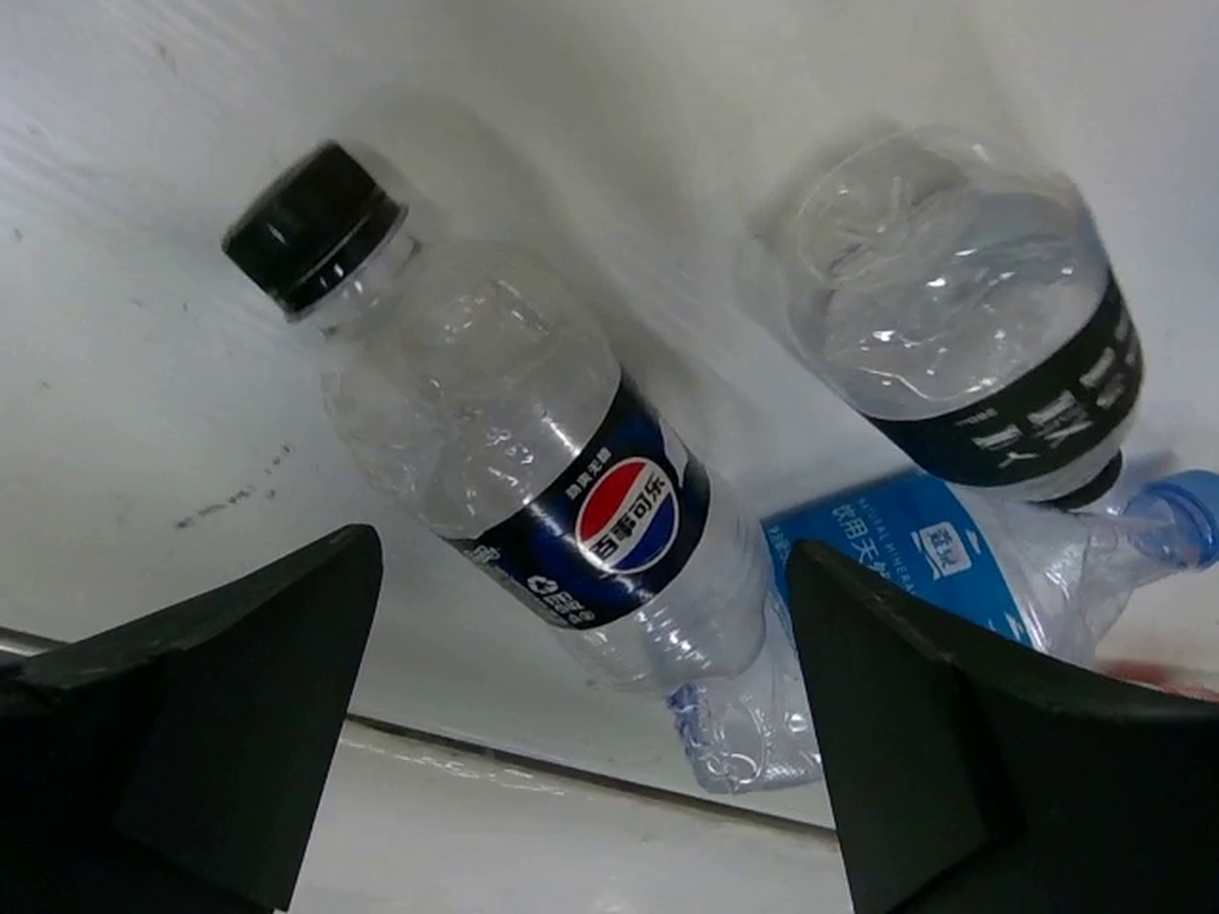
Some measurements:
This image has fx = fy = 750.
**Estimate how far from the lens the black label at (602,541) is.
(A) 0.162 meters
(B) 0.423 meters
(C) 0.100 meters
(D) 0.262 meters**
(A) 0.162 meters

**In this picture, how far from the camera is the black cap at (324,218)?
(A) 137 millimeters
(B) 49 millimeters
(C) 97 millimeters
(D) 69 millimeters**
(A) 137 millimeters

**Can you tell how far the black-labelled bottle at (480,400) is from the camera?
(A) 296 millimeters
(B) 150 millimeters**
(B) 150 millimeters

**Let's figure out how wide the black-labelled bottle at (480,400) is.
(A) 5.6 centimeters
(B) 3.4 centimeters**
(A) 5.6 centimeters

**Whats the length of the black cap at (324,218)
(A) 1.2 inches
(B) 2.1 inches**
(A) 1.2 inches

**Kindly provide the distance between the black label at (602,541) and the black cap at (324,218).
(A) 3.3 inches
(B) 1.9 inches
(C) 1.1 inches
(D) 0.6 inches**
(A) 3.3 inches

